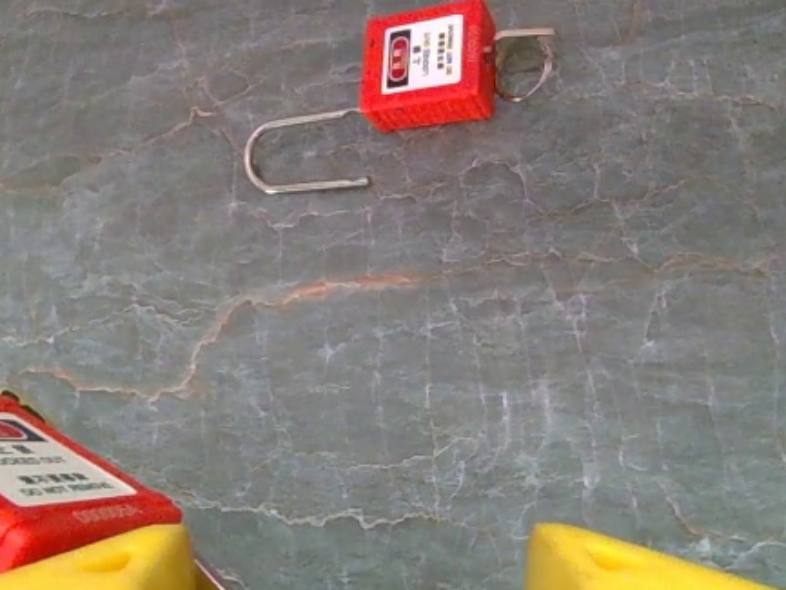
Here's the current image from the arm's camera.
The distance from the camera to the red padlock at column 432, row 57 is 25.0 cm.
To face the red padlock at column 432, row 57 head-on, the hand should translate 2.6 cm to the right and 3.8 cm up.
